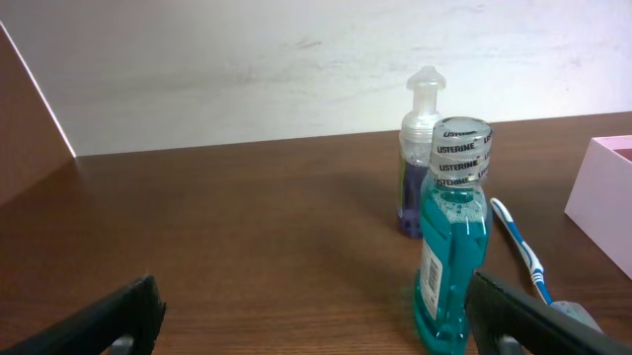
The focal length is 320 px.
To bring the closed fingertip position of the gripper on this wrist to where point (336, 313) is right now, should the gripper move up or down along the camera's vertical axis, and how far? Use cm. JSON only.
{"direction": "down", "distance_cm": 8.6}

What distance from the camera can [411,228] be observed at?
35.4 cm

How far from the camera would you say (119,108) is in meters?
0.624

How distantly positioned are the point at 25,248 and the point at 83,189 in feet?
0.485

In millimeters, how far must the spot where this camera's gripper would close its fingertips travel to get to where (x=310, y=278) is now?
234

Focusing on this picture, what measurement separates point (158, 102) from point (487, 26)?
59.8 cm

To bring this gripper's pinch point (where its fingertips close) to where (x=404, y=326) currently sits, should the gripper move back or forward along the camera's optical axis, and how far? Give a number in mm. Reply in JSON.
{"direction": "forward", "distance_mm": 168}

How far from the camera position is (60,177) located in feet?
1.970

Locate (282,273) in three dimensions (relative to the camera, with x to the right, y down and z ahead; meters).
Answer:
(-0.035, 0.099, 0.330)

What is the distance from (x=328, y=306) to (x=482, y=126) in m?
0.202

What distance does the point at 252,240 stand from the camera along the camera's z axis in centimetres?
38.1

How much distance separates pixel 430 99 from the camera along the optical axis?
315 mm

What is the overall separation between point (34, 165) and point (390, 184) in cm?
64.4

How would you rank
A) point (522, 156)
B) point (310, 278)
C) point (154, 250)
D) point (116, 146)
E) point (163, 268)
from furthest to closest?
point (116, 146) → point (522, 156) → point (154, 250) → point (163, 268) → point (310, 278)

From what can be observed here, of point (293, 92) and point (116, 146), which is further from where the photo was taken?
point (116, 146)

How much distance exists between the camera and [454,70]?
55.5 centimetres

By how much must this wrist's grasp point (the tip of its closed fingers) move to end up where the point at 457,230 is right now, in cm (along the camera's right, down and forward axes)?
(8.0, -0.4, 8.5)

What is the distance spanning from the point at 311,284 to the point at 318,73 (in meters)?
0.388

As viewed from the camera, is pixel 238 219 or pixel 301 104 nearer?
pixel 238 219

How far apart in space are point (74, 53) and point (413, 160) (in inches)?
24.69

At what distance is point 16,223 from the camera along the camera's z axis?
0.473m

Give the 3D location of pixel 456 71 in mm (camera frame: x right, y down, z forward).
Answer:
(244, -186, 556)

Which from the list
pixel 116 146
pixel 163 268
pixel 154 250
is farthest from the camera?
pixel 116 146

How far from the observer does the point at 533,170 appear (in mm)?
441

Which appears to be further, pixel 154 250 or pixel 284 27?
pixel 284 27

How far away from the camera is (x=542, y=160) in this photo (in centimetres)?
46.1

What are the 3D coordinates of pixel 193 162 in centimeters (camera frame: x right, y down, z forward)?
(-22.8, -2.9, 59.1)
